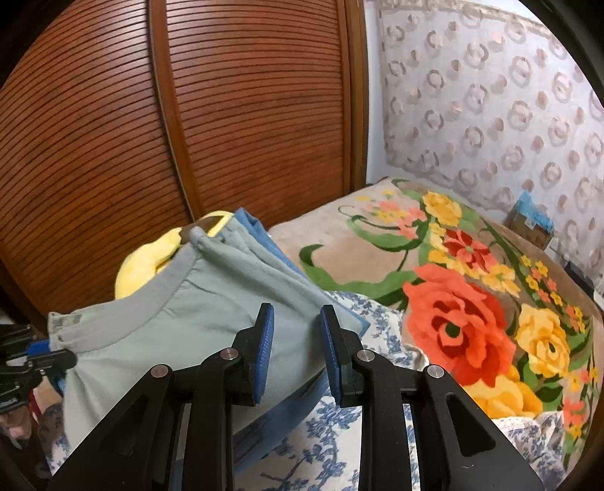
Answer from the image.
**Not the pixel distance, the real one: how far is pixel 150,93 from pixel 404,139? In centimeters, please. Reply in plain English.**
It's about 173.9 cm.

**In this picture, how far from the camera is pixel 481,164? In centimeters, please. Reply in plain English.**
It's 114.1 cm away.

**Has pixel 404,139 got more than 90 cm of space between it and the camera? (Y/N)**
Y.

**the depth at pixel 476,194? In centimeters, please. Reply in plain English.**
The depth is 127.7 cm.

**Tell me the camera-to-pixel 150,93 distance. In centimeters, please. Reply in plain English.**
About 41.5 cm.

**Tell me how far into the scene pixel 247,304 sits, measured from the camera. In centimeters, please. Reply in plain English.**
14.5 cm or so.

